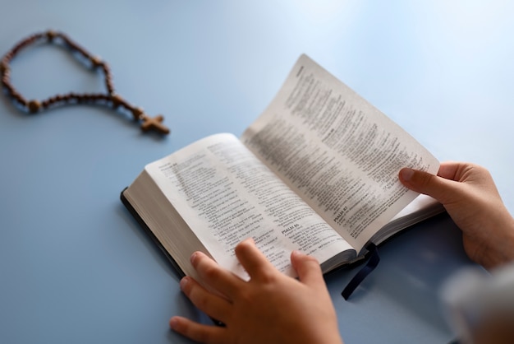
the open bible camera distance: 70.6cm.
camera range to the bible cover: 66.0cm.
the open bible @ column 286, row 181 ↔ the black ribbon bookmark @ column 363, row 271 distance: 11.0cm.
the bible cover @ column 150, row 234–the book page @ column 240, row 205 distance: 7.6cm.
